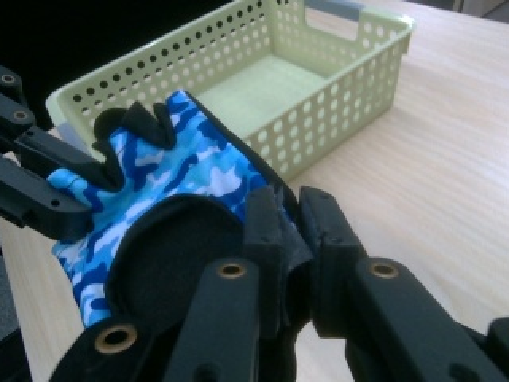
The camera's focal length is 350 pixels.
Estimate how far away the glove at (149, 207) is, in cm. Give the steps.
True span ≈ 7.3 cm
Edge pixels: (70, 279), (231, 134)
Apparent span = √((231 - 70)² + (279 - 134)²) = 217 px
Distance from the camera = focal length · true span / apparent span = 350 · 7.3 / 217 = 11.8 cm
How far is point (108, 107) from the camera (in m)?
0.38
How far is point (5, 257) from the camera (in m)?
0.32
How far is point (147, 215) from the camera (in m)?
0.10
